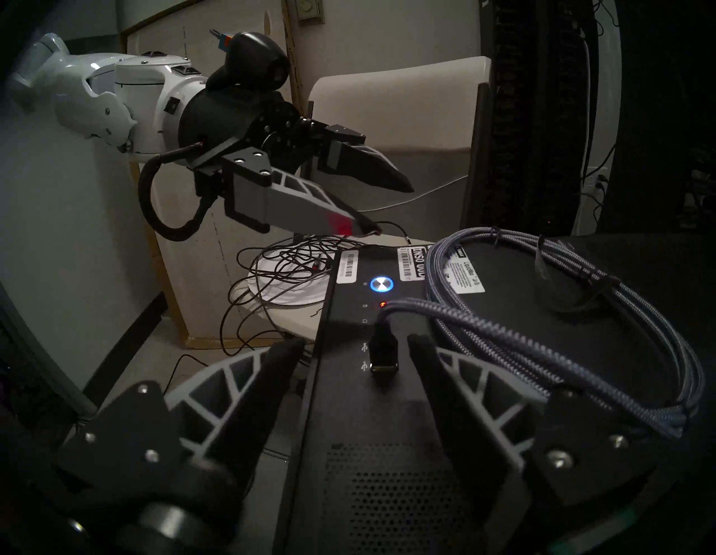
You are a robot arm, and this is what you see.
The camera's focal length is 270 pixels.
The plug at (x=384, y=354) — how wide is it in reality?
Somewhere near 1.7 cm.
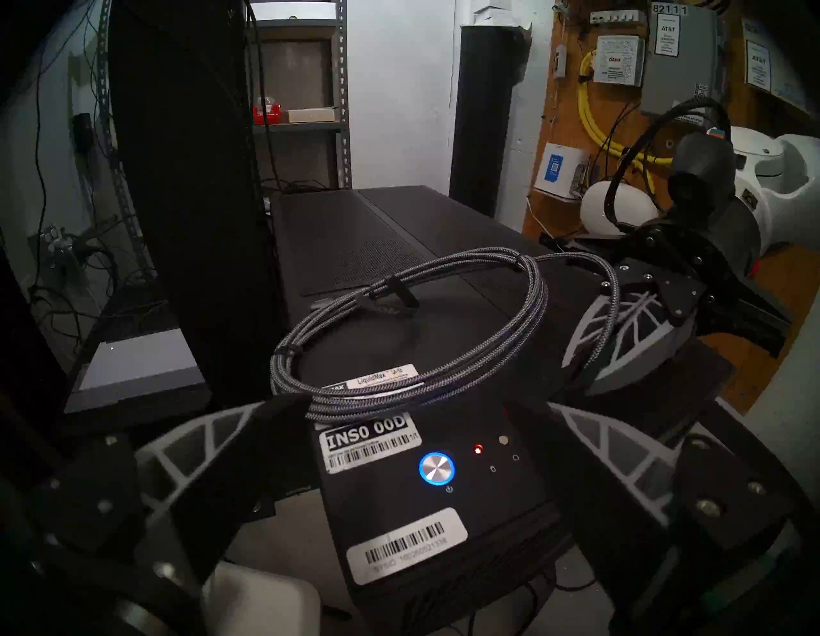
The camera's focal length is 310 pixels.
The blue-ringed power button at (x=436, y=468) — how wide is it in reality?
Somewhere near 1.7 cm.
